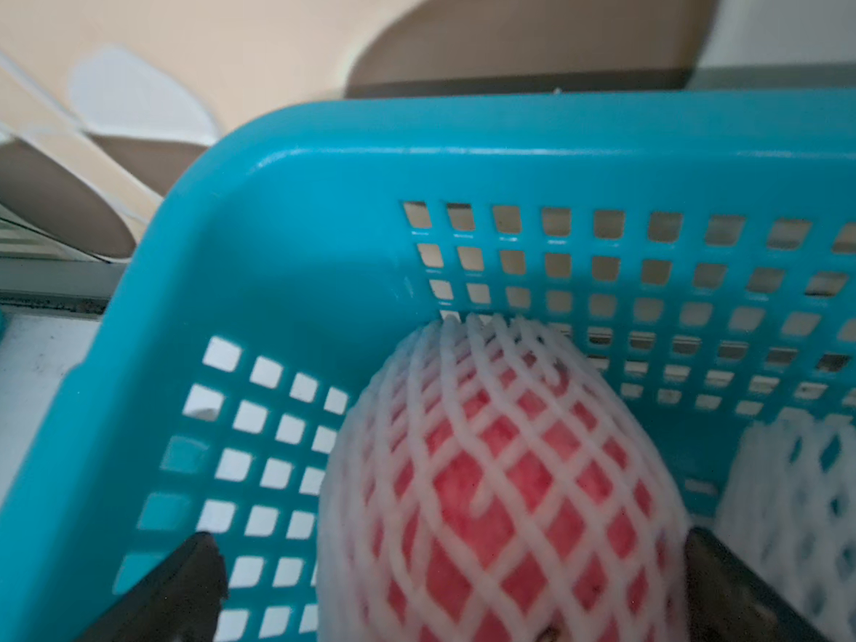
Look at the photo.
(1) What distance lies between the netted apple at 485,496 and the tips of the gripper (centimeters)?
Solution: ~1.8 cm
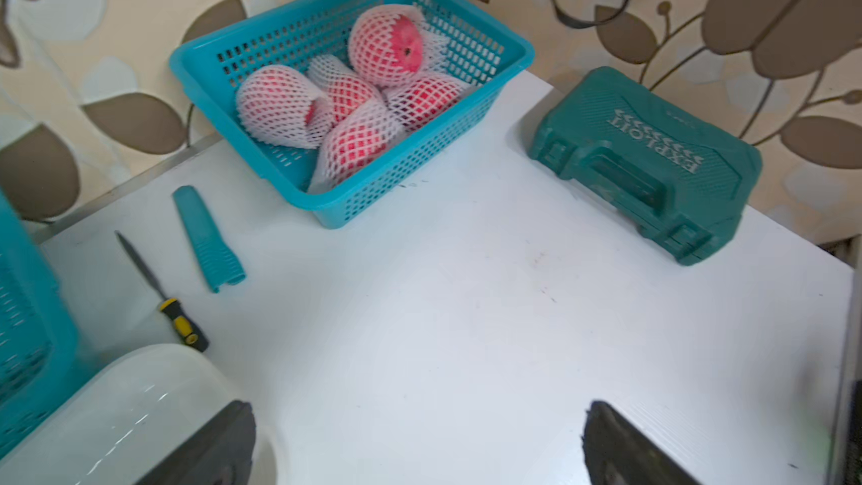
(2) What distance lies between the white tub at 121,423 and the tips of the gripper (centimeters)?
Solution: ~30.4 cm
